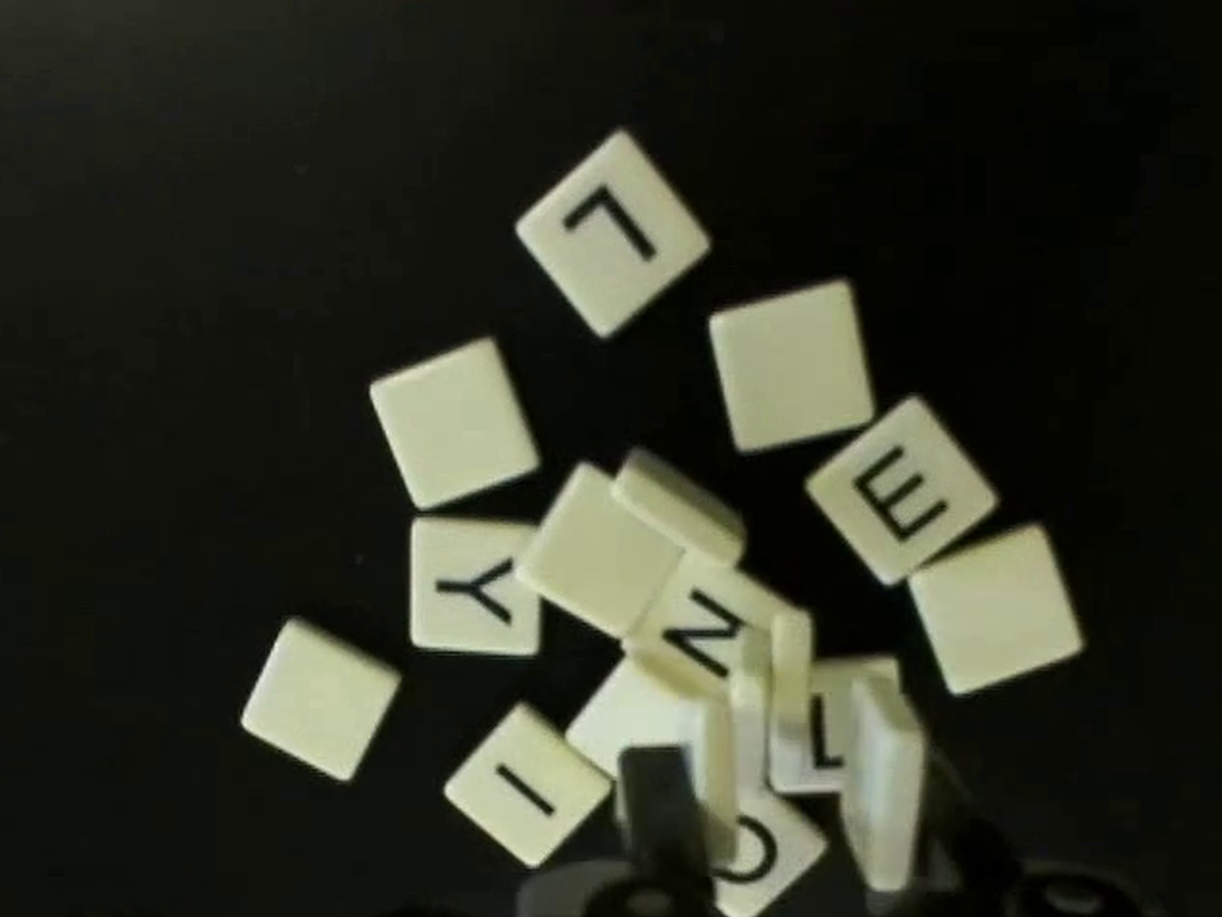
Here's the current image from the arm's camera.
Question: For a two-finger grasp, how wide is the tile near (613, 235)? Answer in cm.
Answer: 1.9 centimetres, roughly.

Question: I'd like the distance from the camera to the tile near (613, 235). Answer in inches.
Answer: That's 7.2 inches.

